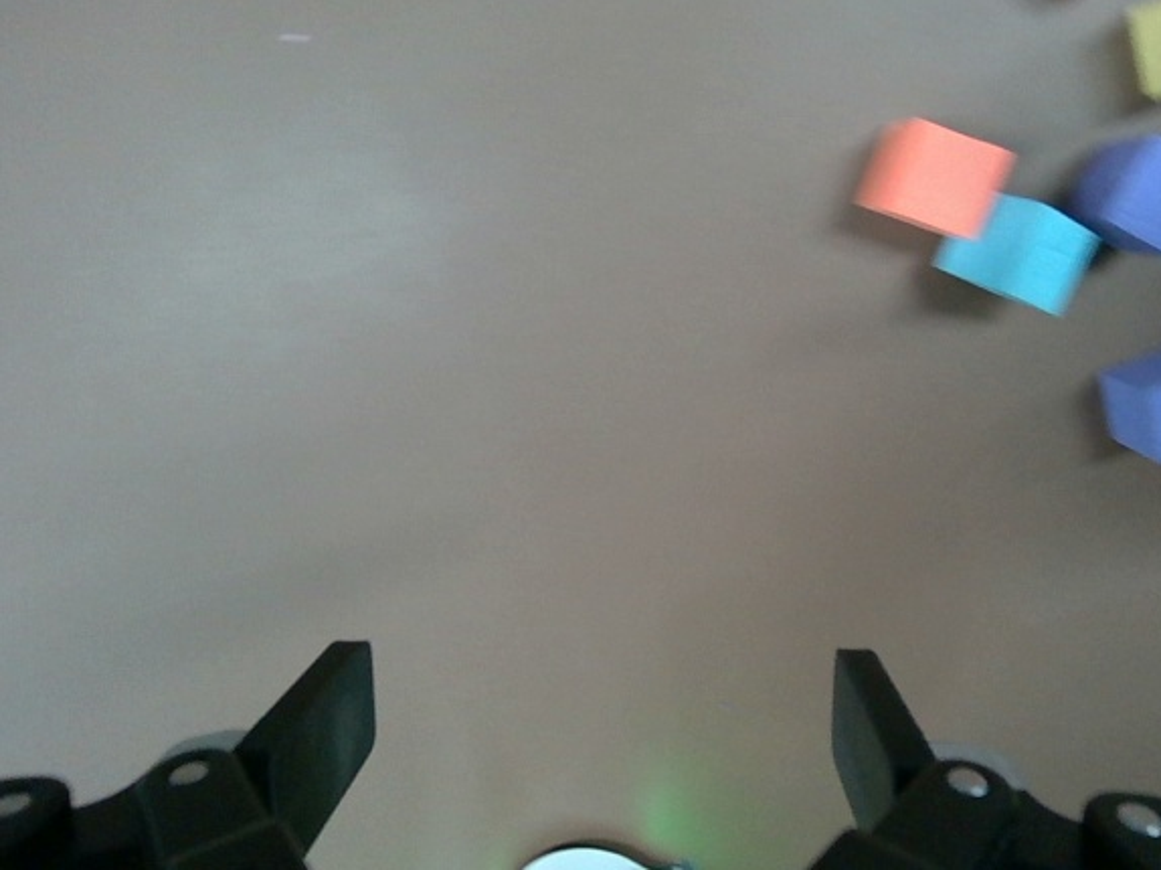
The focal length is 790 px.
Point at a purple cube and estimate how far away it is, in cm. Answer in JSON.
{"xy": [1147, 197], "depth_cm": 50.4}
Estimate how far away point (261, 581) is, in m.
0.64
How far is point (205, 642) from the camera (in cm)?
65.0
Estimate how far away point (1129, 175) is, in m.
0.51
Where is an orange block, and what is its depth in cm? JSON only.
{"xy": [933, 177], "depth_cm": 50.0}
